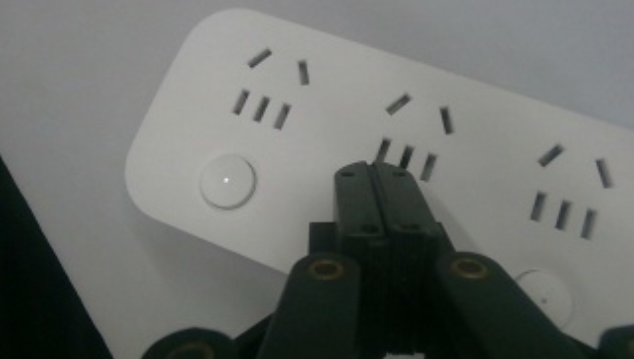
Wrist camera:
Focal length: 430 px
Input: Find the distance between the spot at pixel 482,58 and the camera. Use centimeters. Roughly is fine. Reply in plain English.
Output: That's 15cm.
Input: What is the true 3D distance from the spot at pixel 100,137 to the spot at pixel 599,92? Use centimeters. Roughly is fine. Reply in plain English.
Output: They're about 18cm apart.
Input: Who's farther from the camera here, the spot at pixel 100,137 or the spot at pixel 145,131? Reply in plain English.
Output: The spot at pixel 100,137 is more distant.
